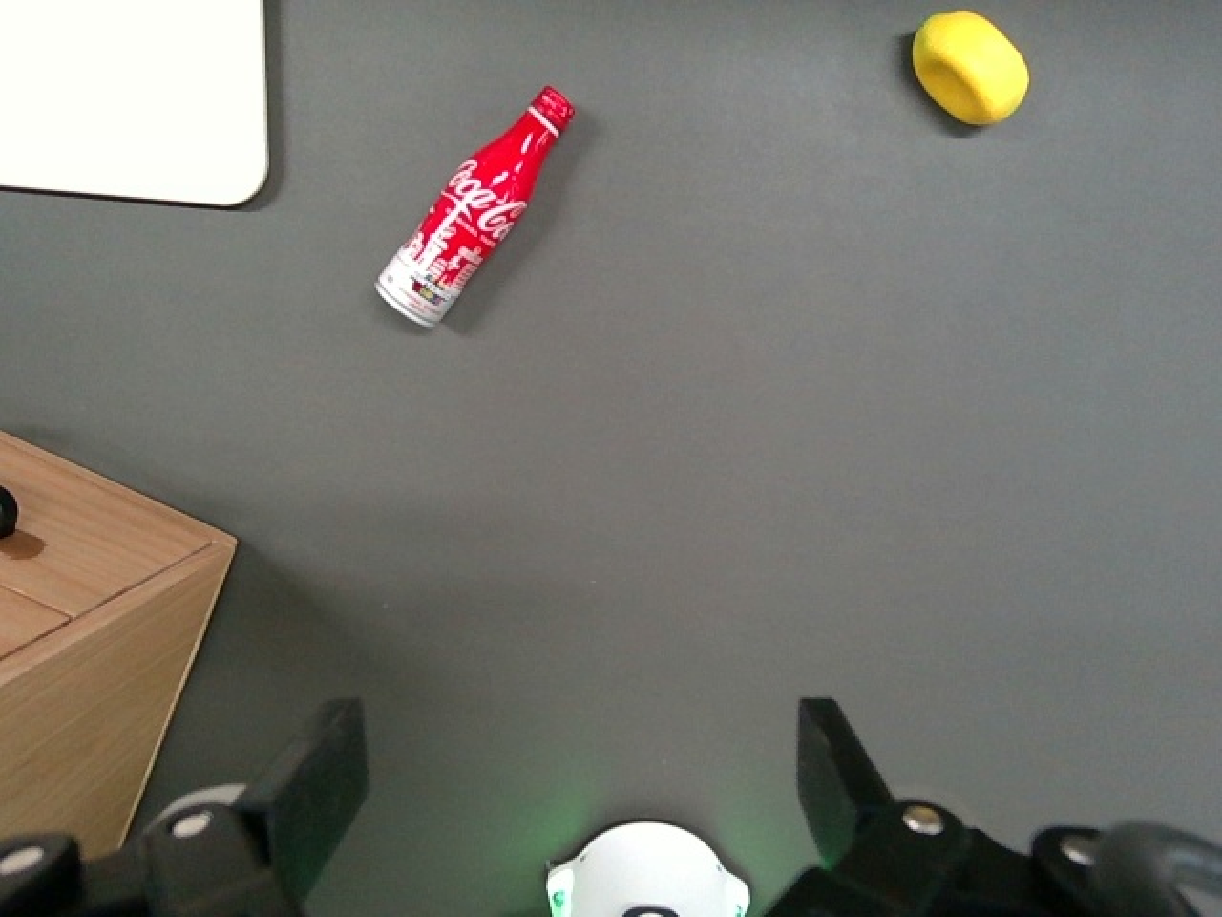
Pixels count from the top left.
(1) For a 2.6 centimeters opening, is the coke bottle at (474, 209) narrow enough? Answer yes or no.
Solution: no
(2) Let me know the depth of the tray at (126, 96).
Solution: Somewhere near 53.4 centimeters.
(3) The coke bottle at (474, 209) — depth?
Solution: Depth: 49.8 centimeters.
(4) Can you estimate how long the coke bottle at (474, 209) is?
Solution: Probably 18.8 centimeters.
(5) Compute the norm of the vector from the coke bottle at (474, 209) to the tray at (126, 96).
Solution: I'd say 28.2 centimeters.
